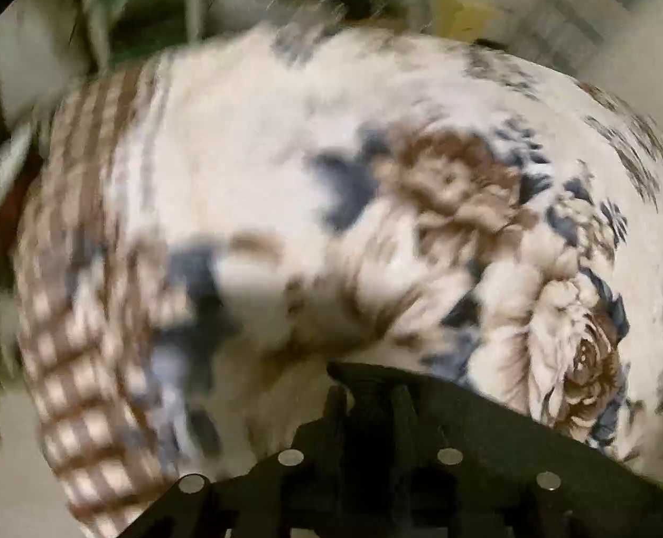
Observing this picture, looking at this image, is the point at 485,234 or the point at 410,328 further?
the point at 485,234

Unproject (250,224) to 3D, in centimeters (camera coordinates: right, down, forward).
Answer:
(-4.7, -2.6, 18.3)

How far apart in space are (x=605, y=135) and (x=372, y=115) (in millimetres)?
513

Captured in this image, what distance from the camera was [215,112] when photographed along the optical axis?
0.707ft

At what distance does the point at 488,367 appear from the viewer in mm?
175

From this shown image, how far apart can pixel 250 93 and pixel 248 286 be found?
6.53 inches

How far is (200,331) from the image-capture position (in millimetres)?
158

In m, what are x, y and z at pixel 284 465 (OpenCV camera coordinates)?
(-0.013, 0.050, 0.072)

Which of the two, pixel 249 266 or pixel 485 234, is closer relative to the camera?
pixel 249 266

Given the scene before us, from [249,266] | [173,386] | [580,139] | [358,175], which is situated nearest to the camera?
[173,386]

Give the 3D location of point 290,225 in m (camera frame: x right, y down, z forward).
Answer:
(-0.024, -0.026, 0.188)

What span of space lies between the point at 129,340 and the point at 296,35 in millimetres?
347

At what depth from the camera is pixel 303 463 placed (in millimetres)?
73

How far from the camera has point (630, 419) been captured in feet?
0.598

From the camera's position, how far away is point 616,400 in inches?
7.34

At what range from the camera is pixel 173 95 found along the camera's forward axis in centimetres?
21.8

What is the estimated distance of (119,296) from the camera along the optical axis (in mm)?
157

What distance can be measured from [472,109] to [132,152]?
31.7 cm

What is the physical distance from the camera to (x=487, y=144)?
0.873ft

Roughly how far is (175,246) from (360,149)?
0.461 ft

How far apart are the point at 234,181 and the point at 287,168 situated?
0.035 metres

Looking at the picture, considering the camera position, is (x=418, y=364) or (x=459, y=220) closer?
(x=418, y=364)

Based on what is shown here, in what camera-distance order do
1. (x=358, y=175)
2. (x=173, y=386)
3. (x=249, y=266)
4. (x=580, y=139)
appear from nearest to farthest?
(x=173, y=386) < (x=249, y=266) < (x=358, y=175) < (x=580, y=139)
